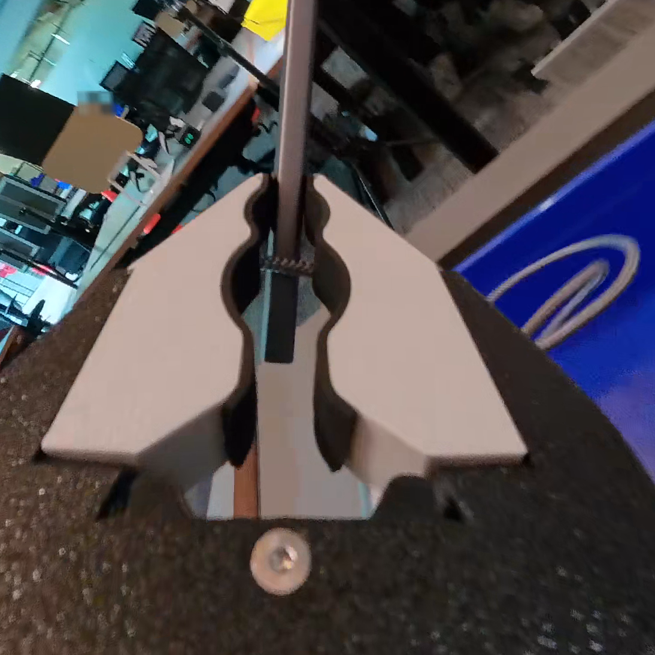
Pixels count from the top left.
Work out how far point (223,443) is from the camera's viewpoint. (in meters) Just the number.

0.074

What's the range from the camera to point (178,55) (meters)? Just the number.

2.337

Is point (492,294) at a shallower depth than point (239,396)? Answer yes or no.

No.

I need to know if point (81,392) is closer than 0.11 meters to the camera. Answer yes or no.

Yes.

Which one is more in the foreground, point (445,508) or point (108,181)?

point (445,508)

